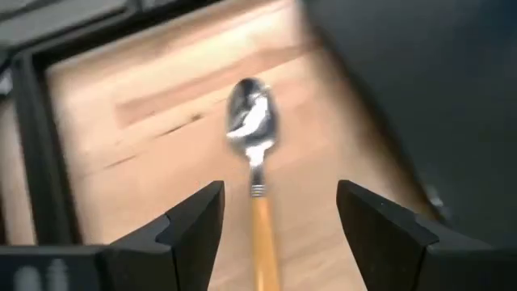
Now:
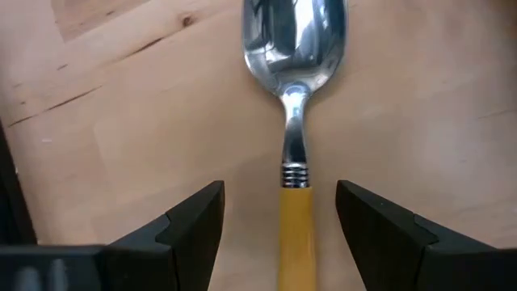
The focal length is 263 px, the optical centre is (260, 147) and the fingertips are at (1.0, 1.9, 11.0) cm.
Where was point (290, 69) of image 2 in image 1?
[252, 139]
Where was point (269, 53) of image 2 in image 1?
[241, 131]
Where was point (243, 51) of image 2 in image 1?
[227, 132]
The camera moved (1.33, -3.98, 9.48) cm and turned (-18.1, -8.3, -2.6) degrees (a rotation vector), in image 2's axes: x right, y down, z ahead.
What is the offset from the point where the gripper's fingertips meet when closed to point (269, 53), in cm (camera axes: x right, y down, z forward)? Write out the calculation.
Match in image 1: (241, 131)
Lens distortion: small
Corrected for the turn = (241, 131) rotated by (18.1, 8.3, 2.6) degrees = (282, 43)
Shift in x = 282 - 269 = 13 px
Pixels from centre = 282 - 260 = 22 px
Depth = (focal length * move right - pixels from centre * move ahead) / shift = (263 * 1.33 - 22 * 9.48) / 13 = (349.79 - 208.56) / 13 = 141.23 / 13 = 10.9 cm
Right of the camera = (x - centre x) * depth / focal length = (269 - 260) * 10.9 / 263 = 0.4 cm
Down from the camera = (y - centre y) * depth / focal length = (53 - 147) * 10.9 / 263 = -3.9 cm
Offset = (right, down, depth) - fingertips = (0.4, -3.9, 10.9) - (1.0, 1.9, 11.0) = (-0.6, -5.8, -0.1) cm
Between the fingers? no
